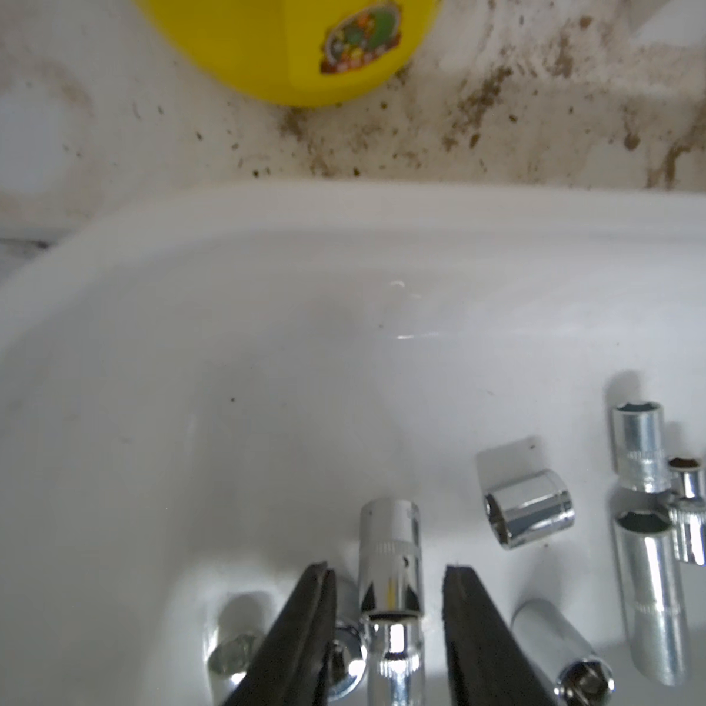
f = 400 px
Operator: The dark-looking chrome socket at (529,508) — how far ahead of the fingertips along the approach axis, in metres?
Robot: 0.024
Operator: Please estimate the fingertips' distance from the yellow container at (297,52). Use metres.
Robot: 0.105
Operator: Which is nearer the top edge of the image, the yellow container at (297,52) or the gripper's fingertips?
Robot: the yellow container at (297,52)
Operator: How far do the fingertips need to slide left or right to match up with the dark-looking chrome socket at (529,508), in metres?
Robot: right by 0.042
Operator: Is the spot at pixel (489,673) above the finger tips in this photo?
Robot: no
